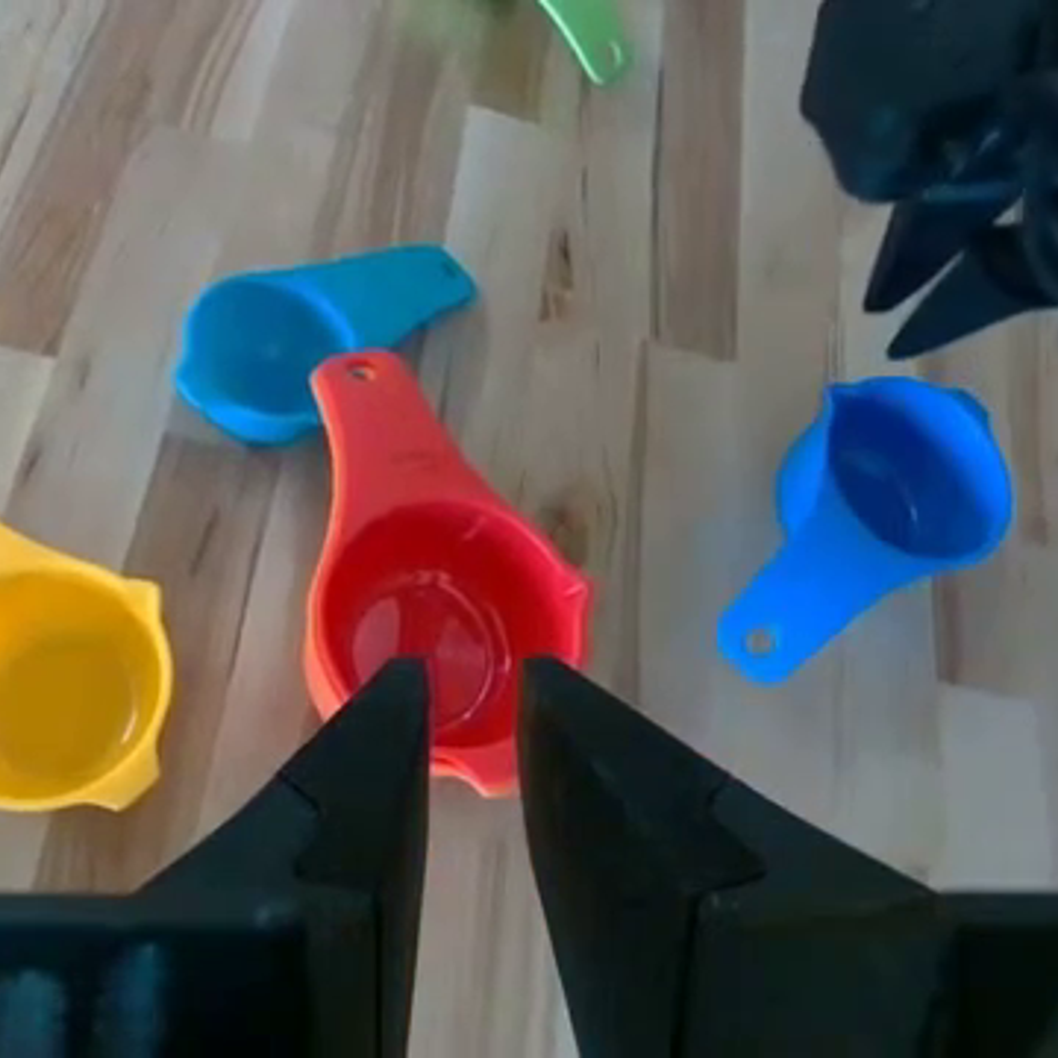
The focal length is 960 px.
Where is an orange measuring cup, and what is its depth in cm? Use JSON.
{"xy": [442, 586], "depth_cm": 32.0}
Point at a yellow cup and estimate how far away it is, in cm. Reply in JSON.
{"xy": [30, 648], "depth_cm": 30.2}
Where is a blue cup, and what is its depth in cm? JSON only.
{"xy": [274, 321], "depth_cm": 34.2}
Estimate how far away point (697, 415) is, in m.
0.394
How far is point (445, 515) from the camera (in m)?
0.297
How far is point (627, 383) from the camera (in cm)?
39.3
